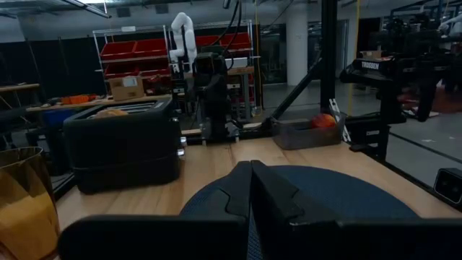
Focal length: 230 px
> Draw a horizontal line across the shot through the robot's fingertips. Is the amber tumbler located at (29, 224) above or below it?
Below.
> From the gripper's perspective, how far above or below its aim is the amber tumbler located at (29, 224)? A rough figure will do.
18 cm down.
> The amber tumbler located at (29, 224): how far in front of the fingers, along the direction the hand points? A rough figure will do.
17 cm.
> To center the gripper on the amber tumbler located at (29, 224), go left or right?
Left.
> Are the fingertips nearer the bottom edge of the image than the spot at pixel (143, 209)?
No.
